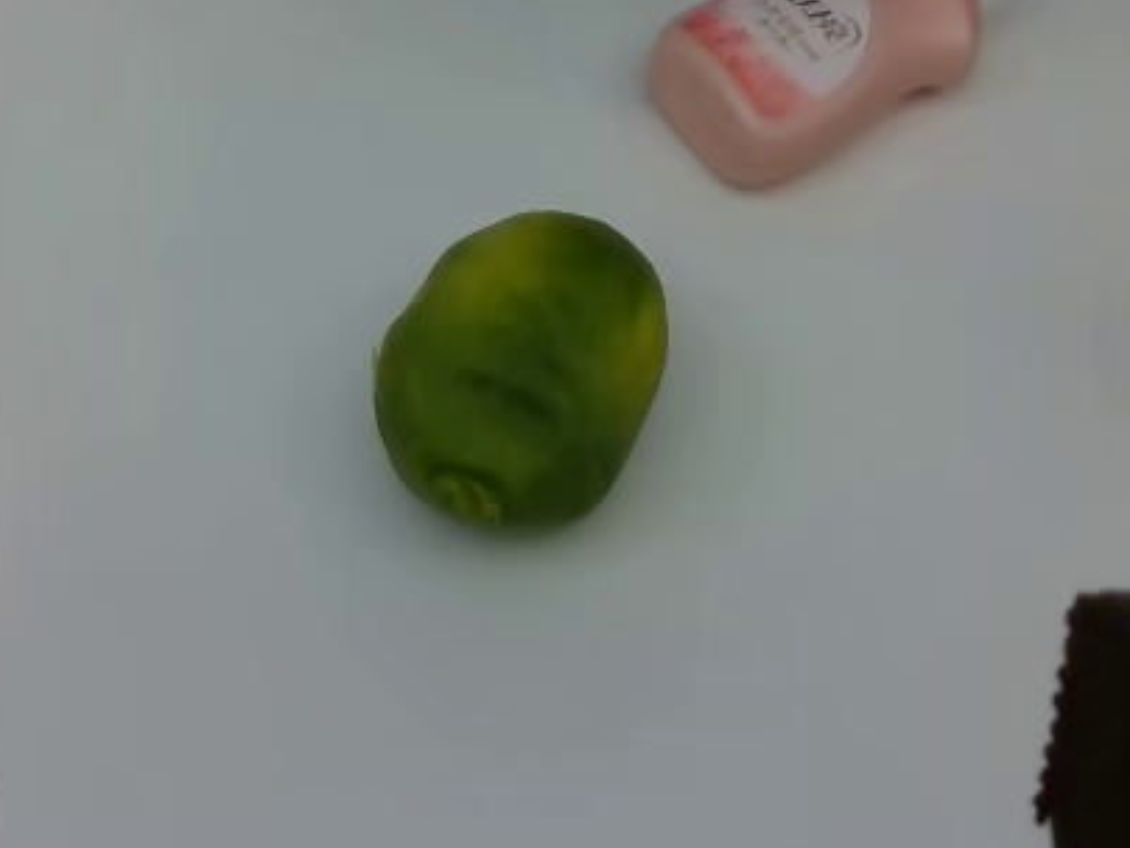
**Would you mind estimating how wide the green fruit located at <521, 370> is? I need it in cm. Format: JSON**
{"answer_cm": 5.8}

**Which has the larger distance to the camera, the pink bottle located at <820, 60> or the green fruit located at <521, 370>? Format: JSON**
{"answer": "pink bottle"}

